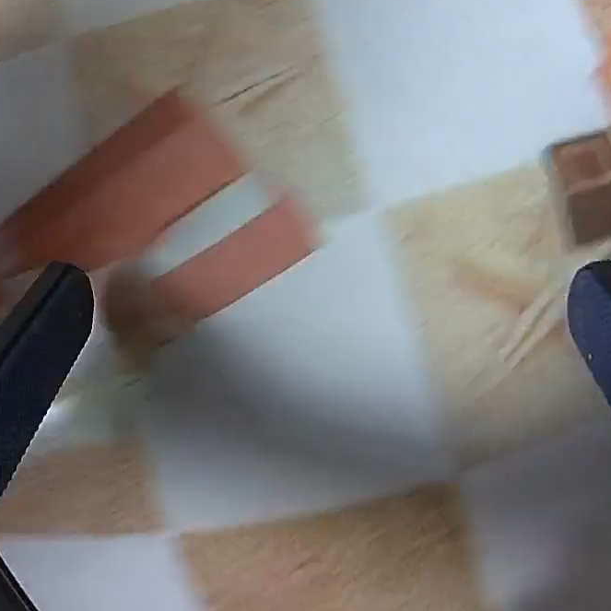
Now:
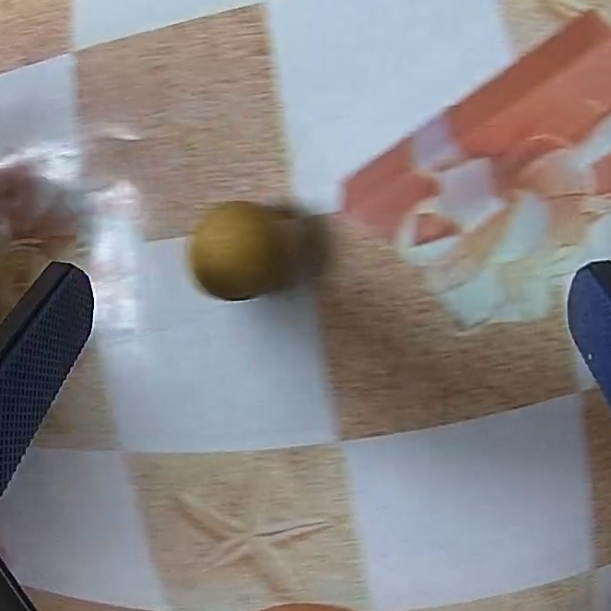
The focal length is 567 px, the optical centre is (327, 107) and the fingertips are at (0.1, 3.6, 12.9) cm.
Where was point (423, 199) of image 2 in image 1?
out of view
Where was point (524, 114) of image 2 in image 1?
[86, 219]
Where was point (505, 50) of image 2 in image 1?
[76, 144]
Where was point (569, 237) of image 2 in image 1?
[129, 363]
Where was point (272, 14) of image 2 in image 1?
out of view
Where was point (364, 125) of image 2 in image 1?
out of view
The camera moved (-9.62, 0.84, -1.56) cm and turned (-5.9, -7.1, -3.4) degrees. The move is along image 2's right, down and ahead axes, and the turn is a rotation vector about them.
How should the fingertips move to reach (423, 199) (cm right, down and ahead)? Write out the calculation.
Same point in image 1: out of view, so can't triangulate
Depth ≈ 14.6 cm
Right of the camera = (x - centre x) * depth / focal length = (423 - 327) * 14.6 / 567 = 2.5 cm
Down from the camera = (y - centre y) * depth / focal length = (199 - 107) * 14.6 / 567 = 2.4 cm
From the fingertips = (right, down, depth) - fingertips = (2.5, 2.4, 14.6) - (0.1, 3.6, 12.9) = (2.4, -1.2, 1.7) cm
Would the fingertips close on that exact spot? no
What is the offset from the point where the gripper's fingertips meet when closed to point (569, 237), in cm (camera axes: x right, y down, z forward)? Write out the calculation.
Same point in image 1: (129, 363)
Lens distortion: too large to triangulate
Depth ≈ 13.8 cm
Right of the camera ≈ 6.4 cm
Down from the camera ≈ 3.5 cm
From the fingertips = (right, down, depth) - fingertips = (6.4, 3.5, 13.8) - (0.1, 3.6, 12.9) = (6.3, -0.1, 0.9) cm
Would the fingertips close on that exact spot? no
